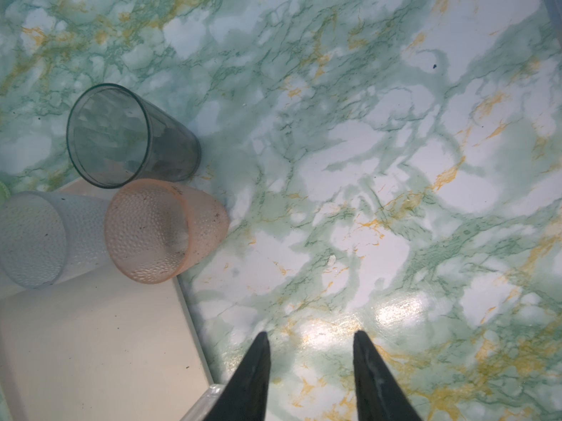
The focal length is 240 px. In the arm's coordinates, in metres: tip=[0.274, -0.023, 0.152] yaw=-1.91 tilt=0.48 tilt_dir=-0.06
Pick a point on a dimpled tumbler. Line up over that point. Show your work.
Dimpled tumbler: pixel (45, 237)
Where the gripper would land: (327, 260)
Gap right in the picture ≈ -0.216 m
Gap up in the picture ≈ 0.028 m
Picture right, in the arm's axes = (cos(yaw), sin(yaw)) = (cos(-1.91), sin(-1.91)) = (-0.333, -0.943)
Picture up, in the arm's axes = (-sin(yaw), cos(yaw)) = (0.943, -0.333)
Move = gap right × picture right + gap up × picture up = -0.216 × (-0.333, -0.943) + 0.028 × (0.943, -0.333) = (0.098, 0.194) m
Target = tip + move = (0.274, -0.023) + (0.098, 0.194) = (0.372, 0.171) m
Length of the move = √(0.098² + 0.194²) = 0.217 m
Lined up before moving (within 0.02 m)? 0.217 ≥ 0.02, so no
